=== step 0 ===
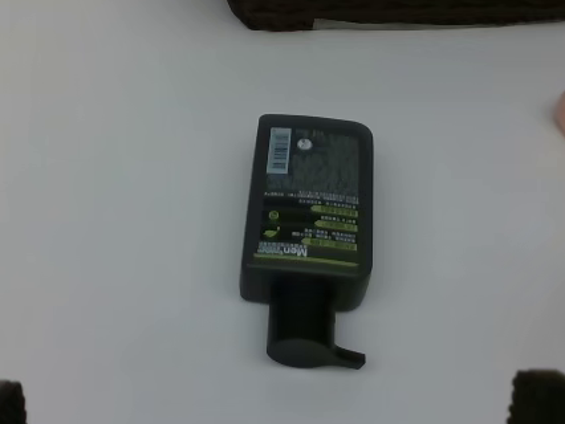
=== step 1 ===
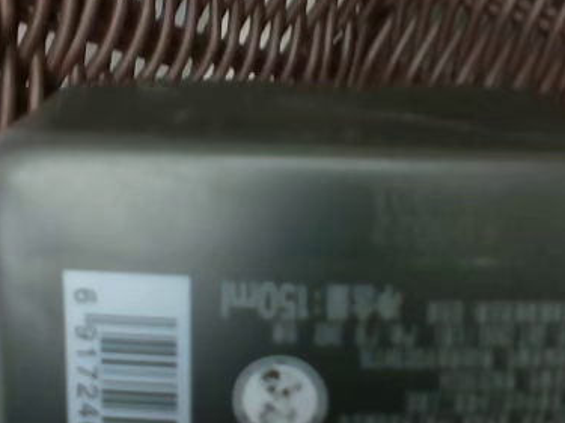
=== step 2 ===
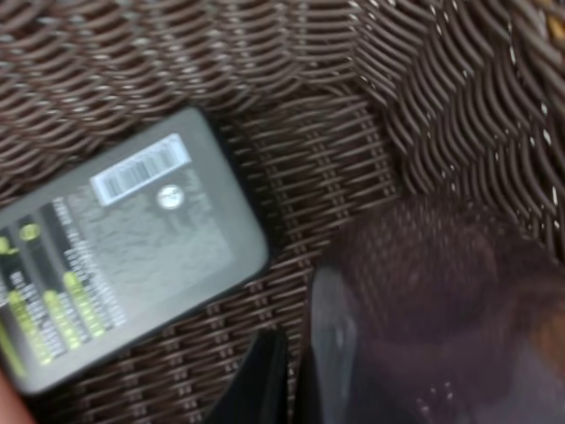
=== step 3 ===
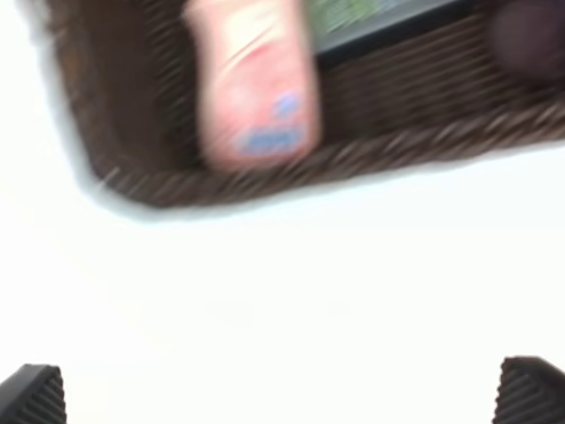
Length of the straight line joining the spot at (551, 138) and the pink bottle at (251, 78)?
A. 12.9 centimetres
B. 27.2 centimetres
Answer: A
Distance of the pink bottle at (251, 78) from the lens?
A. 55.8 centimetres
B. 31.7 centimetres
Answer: B
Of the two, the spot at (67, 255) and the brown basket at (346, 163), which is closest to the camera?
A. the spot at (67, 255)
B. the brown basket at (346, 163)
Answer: B
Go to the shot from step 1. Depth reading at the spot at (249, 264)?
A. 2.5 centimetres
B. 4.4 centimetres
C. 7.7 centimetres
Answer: C
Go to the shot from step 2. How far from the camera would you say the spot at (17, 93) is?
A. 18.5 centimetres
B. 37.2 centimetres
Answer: A
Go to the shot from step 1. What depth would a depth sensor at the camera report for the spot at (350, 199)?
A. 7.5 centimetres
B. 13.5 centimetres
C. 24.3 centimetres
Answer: A
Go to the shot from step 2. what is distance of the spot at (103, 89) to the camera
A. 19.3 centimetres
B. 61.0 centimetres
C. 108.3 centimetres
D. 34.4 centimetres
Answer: A
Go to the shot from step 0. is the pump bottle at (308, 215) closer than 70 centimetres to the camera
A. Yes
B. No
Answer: A
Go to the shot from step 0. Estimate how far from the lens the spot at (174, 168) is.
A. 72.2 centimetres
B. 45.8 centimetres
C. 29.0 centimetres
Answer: B
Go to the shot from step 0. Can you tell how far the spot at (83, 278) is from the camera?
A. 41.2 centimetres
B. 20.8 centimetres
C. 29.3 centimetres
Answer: A
